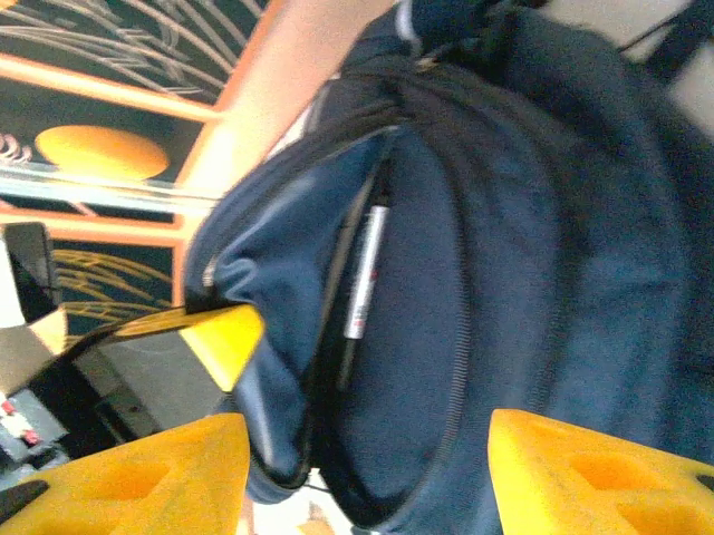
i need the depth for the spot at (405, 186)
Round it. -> About 28 cm
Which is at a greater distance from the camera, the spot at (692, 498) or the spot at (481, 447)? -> The spot at (481, 447)
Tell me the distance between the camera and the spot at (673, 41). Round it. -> About 23 cm
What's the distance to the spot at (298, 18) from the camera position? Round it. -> About 47 cm
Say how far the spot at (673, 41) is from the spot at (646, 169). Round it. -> About 12 cm
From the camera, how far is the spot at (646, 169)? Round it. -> About 17 cm
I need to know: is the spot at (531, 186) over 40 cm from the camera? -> No
